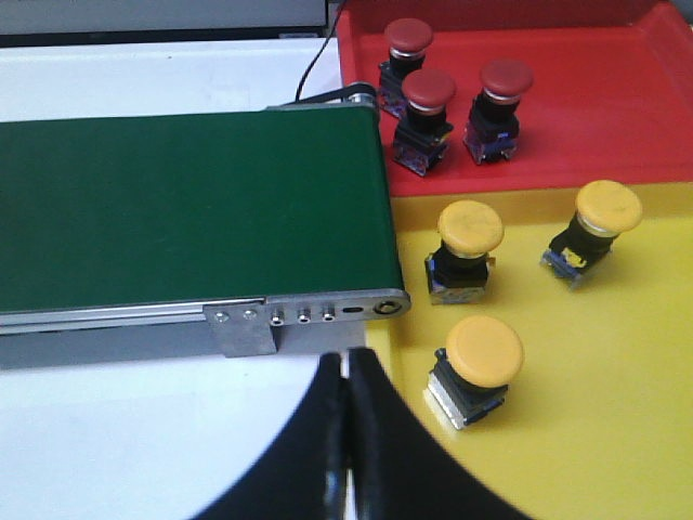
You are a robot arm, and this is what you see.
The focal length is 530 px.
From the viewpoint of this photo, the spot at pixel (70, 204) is 326 mm away.
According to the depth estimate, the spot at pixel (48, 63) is 518 mm from the camera.
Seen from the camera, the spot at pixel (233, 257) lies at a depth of 305 mm.
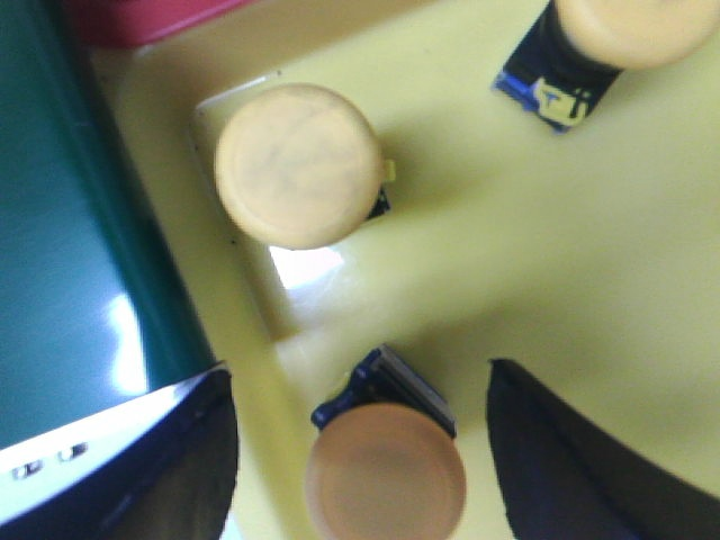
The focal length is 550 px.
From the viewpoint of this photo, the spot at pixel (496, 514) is 206 mm away.
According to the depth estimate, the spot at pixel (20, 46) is 143 mm from the camera.
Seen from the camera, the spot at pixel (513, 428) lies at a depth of 100 mm.
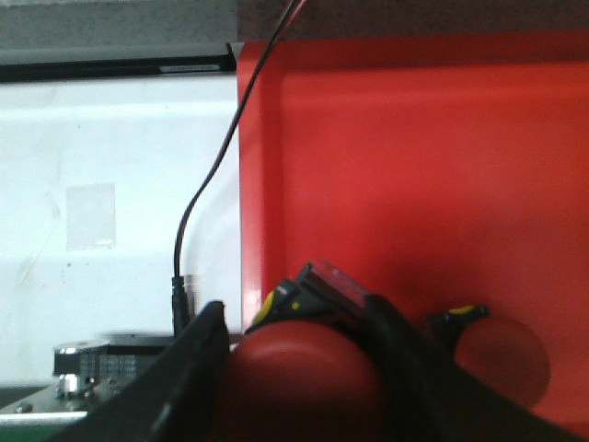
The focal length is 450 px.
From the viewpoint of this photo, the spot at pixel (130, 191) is 290 mm away.
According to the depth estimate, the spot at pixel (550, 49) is 279 mm from the camera.
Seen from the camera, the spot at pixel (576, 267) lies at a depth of 271 mm.
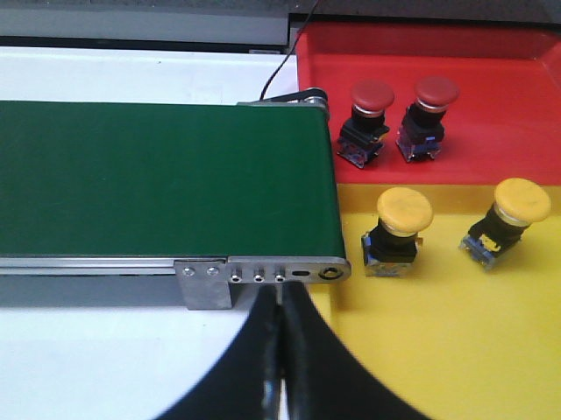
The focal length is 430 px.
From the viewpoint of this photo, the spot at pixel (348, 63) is 531 mm away.
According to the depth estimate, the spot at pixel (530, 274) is 351 mm from the camera.
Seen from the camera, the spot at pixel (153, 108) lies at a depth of 362 mm.
